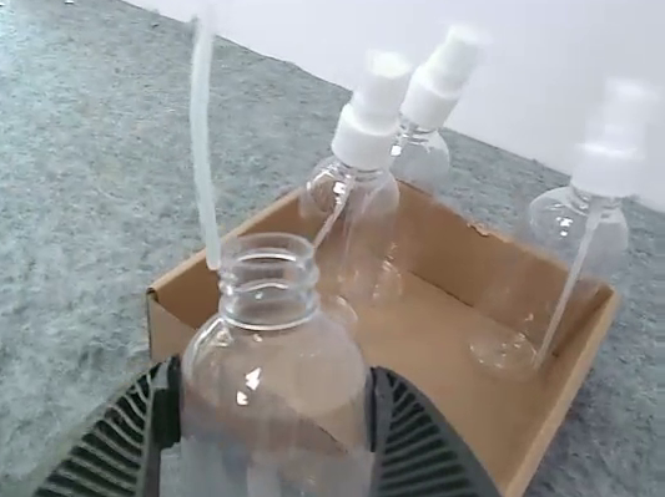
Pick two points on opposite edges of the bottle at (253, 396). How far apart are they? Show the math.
True size ≈ 4.0 cm
Edges: (181, 398), (366, 395)
Size in the image = √((366 - 181)² + (398 - 395)²) = 185 px
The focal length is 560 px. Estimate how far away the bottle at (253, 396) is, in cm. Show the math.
Depth = focal length × true size / size in the image = 560 × 4.0 / 185 = 12.1 cm
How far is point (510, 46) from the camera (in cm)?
41.2
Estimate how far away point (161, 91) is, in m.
0.466
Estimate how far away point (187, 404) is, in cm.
12.2
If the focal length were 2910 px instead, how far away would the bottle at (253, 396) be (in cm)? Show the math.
Depth = focal length × true size / size in the image = 2910 × 4.0 / 185 = 62.9 cm
